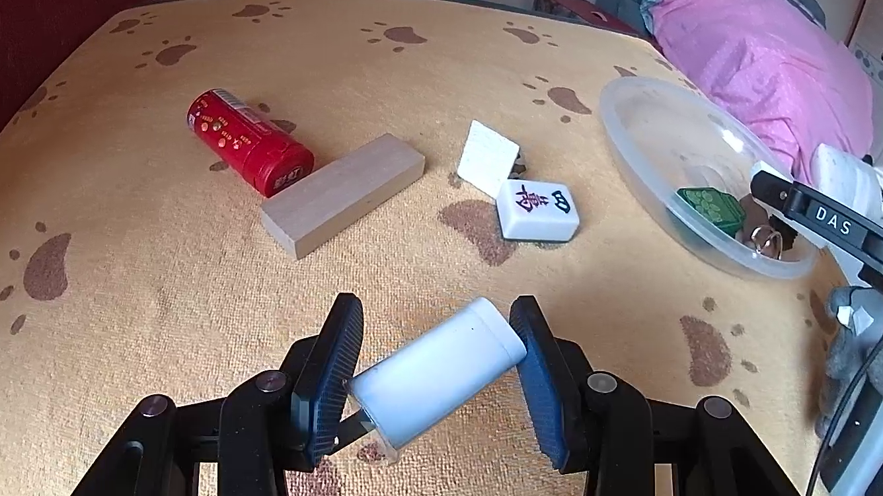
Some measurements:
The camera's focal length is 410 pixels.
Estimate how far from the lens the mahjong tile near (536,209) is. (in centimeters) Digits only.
20.1

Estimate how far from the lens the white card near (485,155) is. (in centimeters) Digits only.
21.4

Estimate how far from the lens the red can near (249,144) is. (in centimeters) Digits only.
18.9

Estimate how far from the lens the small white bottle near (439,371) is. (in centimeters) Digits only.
9.1

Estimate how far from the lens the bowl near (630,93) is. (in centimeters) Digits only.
30.1

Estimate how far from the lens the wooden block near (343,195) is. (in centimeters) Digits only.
19.1

